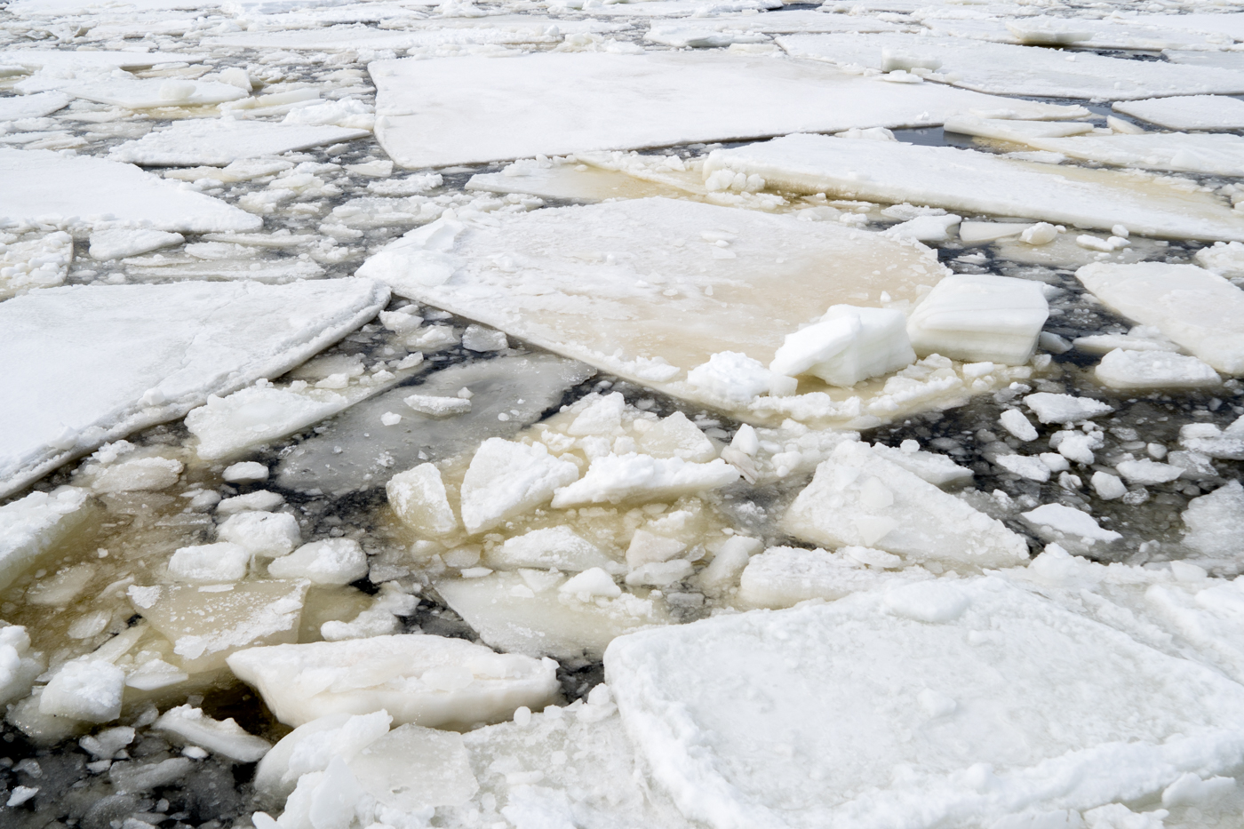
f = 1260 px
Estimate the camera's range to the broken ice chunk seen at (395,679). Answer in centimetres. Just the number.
322.9
